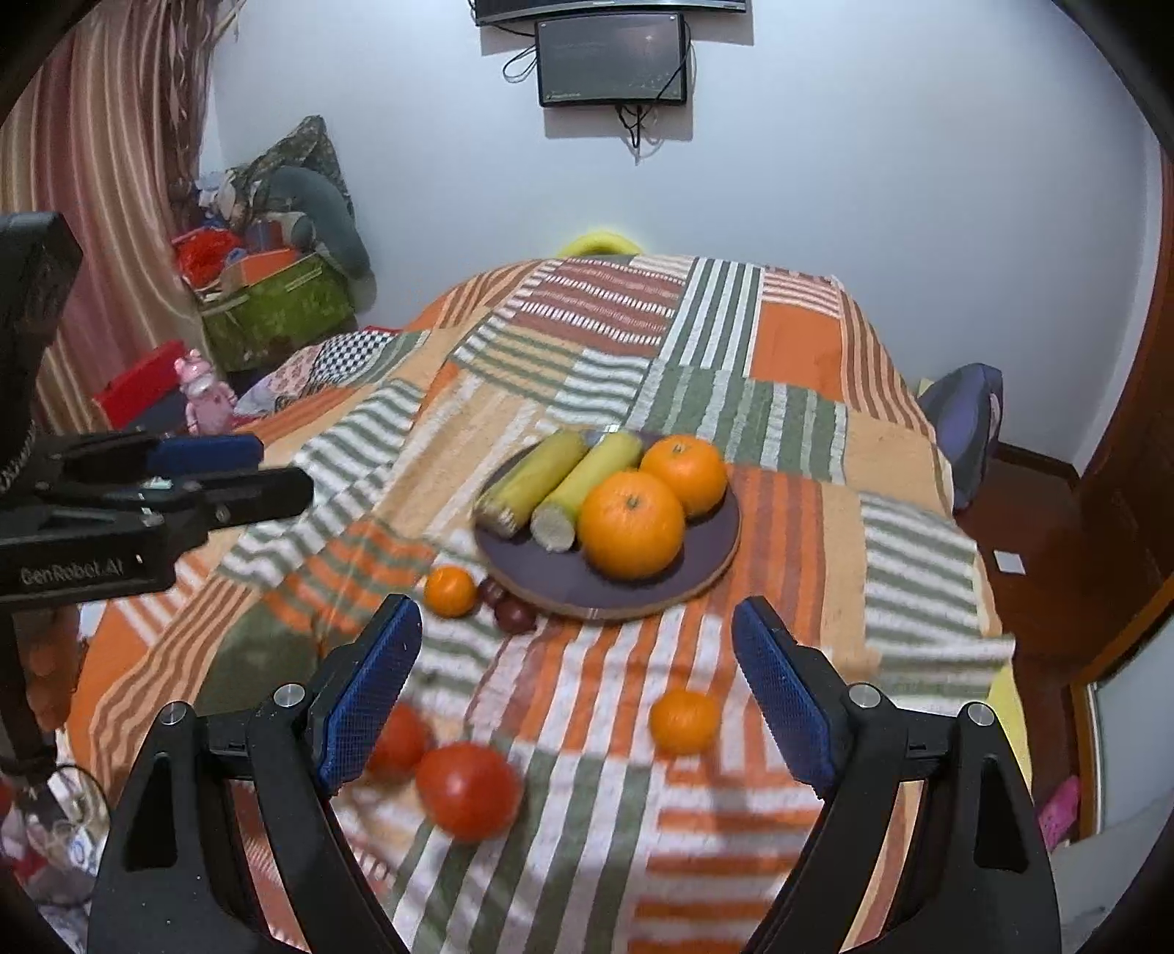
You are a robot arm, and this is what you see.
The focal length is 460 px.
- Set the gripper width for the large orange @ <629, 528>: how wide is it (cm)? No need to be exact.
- I'd say 7 cm.
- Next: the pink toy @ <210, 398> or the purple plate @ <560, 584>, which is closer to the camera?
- The closer one is the purple plate.
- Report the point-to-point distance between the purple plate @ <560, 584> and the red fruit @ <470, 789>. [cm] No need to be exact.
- Roughly 15 cm.
